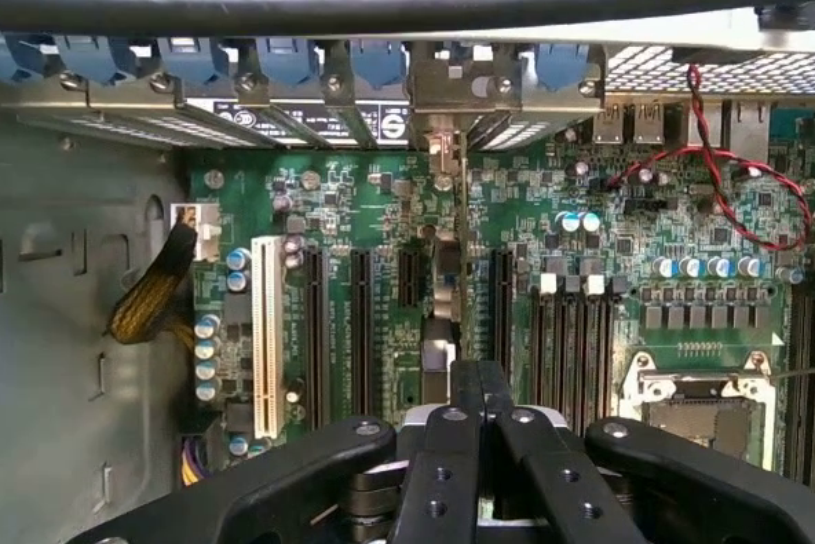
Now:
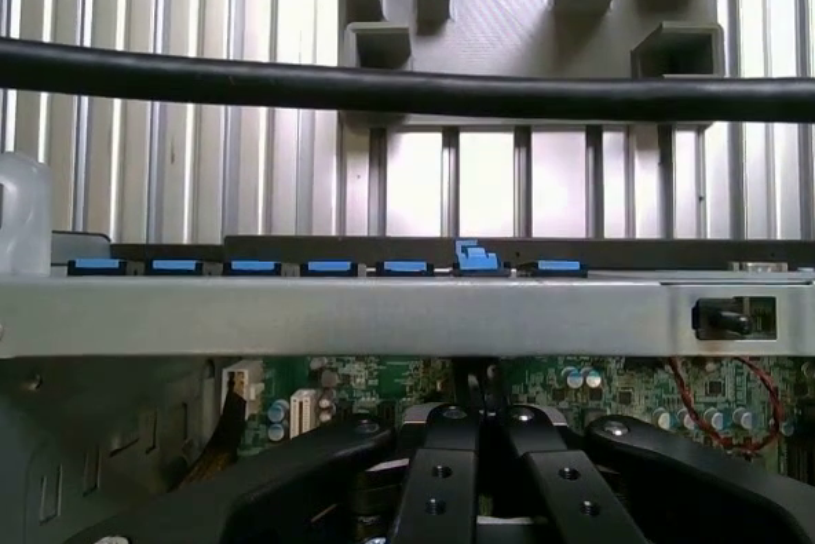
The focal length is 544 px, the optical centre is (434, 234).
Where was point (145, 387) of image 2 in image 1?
[67, 195]
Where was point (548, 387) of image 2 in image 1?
[540, 233]
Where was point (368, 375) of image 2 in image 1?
[340, 220]
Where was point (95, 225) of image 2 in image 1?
hidden
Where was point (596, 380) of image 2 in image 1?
[594, 224]
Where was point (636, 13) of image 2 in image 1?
out of view
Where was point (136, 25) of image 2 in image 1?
out of view
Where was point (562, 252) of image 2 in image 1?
hidden
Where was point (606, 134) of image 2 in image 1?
out of view
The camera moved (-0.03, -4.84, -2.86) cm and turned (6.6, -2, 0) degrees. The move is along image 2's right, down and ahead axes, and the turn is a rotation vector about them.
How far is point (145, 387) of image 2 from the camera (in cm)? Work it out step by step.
Same point in image 1: (67, 195)
Lens distortion: small
Corrected for the turn = (67, 195) rotated by (-6.6, 2, 0) degrees = (95, 258)
Shift in y = 258 - 387 = -129 px
Pixels from centre = 258 - 234 = 24 px
Depth = (focal length * move down - pixels from centre * move ahead) / shift = (544 * (-4.84) - 24 * (-2.86)) / (-129) = (-2632.96 - (-68.64)) / (-129) = -2564.32 / (-129) = 19.9 cm
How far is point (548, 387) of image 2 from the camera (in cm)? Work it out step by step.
Same point in image 1: (540, 233)
Lens distortion: small
Corrected for the turn = (540, 233) rotated by (-6.6, 2, 0) degrees = (561, 296)
Shift in y = 296 - 387 = -91 px
Pixels from centre = 296 - 234 = 62 px
Depth = (focal length * move down - pixels from centre * move ahead) / shift = (544 * (-4.84) - 62 * (-2.86)) / (-91) = (-2632.96 - (-177.32)) / (-91) = -2455.64 / (-91) = 27.0 cm
